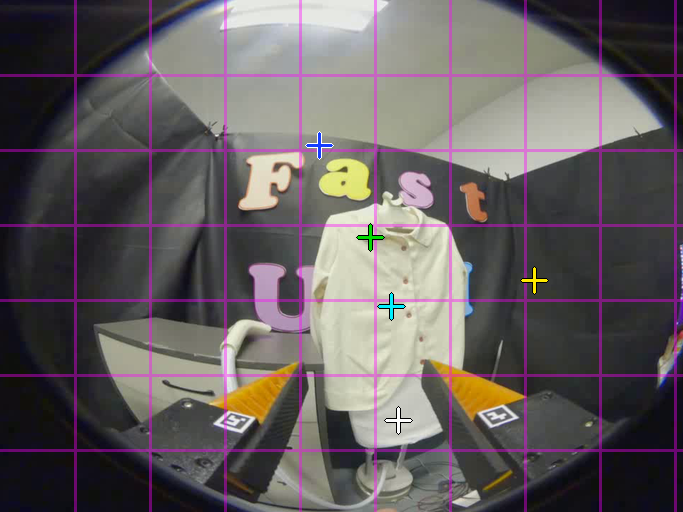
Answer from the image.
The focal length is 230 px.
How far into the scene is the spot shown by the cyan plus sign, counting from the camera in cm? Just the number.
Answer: 59.6
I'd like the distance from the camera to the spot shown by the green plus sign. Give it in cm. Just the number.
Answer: 61.1
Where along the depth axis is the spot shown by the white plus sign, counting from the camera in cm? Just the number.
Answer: 48.1
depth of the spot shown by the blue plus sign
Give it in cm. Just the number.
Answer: 107.3
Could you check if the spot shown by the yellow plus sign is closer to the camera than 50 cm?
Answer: no
